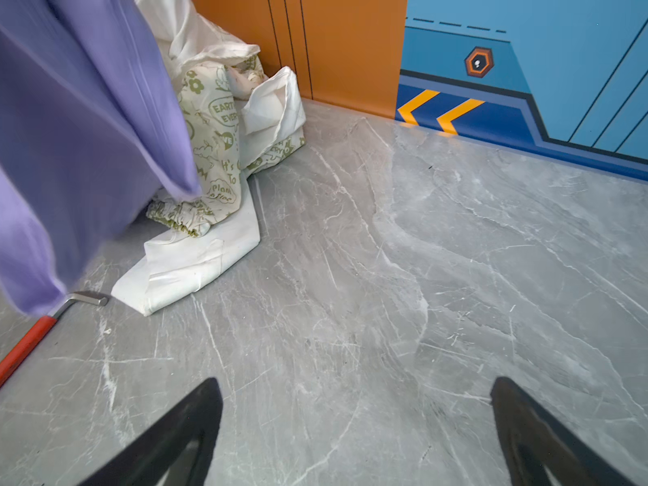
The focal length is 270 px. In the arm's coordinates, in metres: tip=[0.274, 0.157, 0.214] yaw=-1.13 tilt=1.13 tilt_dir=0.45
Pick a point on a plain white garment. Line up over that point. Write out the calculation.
Plain white garment: at (183, 262)
Where the gripper would land: (358, 435)
Offset right in the image ~ -0.222 m
Offset up in the image ~ 0.172 m
Image right, in the arm's axes = (cos(yaw), sin(yaw)) = (cos(-1.13), sin(-1.13)) = (0.427, -0.904)
Image up, in the arm's axes = (-sin(yaw), cos(yaw)) = (0.904, 0.427)
Move = offset right * image right + offset up * image up = -0.222 * (0.427, -0.904) + 0.172 * (0.904, 0.427) = (0.061, 0.274) m
Target = tip + move = (0.274, 0.157) + (0.061, 0.274) = (0.335, 0.431) m
Length of the move = sqrt(0.061**2 + 0.274**2) = 0.281 m
Lined up before the move (within 0.02 m)? 0.281 >= 0.02, so no
